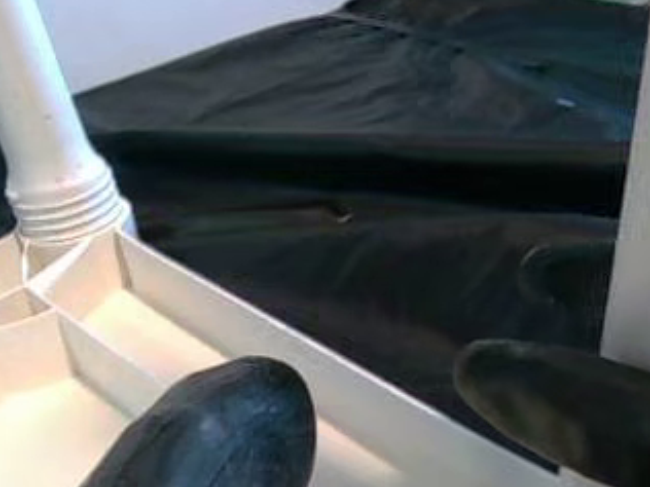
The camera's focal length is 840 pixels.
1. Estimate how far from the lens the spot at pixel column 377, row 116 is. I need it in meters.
0.653 meters
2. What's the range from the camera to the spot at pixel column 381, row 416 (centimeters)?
28.4 centimeters
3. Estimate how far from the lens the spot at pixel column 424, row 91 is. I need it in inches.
26.8 inches
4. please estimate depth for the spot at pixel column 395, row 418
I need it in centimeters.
27.8 centimeters
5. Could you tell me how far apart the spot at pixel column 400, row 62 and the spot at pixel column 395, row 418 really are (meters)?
0.529 meters
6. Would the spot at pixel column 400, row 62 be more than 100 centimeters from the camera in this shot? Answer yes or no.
No
